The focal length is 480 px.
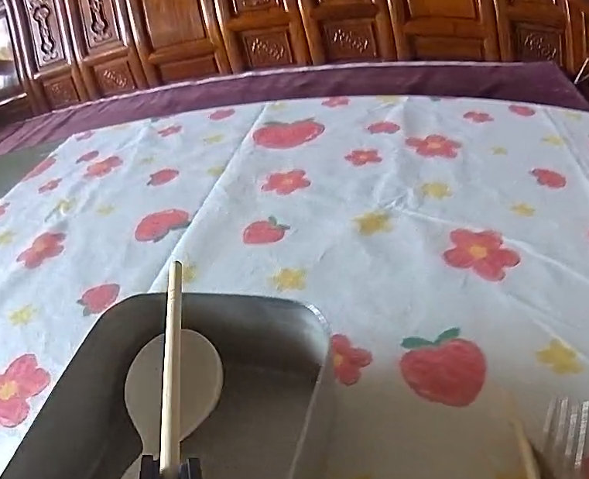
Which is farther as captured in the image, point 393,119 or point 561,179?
point 393,119

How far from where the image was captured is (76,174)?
0.555 metres

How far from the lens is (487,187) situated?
38.6 cm

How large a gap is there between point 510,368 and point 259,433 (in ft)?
0.465

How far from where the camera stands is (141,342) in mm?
246

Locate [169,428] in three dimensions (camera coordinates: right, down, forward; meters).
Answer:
(-0.034, 0.051, 0.120)

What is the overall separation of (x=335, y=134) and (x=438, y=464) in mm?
374

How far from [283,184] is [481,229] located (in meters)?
0.177

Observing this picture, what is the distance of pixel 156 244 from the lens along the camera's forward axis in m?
0.382

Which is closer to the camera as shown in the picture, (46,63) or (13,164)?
(13,164)

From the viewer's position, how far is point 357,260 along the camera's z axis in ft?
1.072

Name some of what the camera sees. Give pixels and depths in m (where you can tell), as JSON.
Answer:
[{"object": "tray", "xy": [316, 352]}, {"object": "chopstick", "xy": [172, 391], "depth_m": 0.134}, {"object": "spoon", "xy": [207, 375]}]

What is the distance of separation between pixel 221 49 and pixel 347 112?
810mm

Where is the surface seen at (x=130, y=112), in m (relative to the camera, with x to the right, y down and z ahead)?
(-0.385, -0.329, 1.116)

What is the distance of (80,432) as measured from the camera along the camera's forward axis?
0.205m

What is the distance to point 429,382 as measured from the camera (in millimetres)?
237

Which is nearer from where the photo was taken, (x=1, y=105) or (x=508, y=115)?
(x=508, y=115)

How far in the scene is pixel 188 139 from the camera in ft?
1.860
